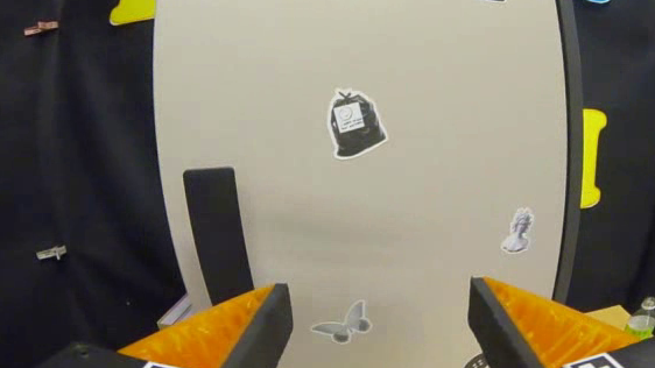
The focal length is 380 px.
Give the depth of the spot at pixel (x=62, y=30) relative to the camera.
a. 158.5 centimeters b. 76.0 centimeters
b
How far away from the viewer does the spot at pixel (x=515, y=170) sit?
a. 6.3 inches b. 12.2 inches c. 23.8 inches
b
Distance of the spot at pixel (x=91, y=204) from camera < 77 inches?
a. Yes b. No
a
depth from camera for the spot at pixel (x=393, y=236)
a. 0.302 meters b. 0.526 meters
a
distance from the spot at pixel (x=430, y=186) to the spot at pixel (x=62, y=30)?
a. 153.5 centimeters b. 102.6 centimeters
b
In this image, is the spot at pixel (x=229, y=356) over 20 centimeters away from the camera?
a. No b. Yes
a
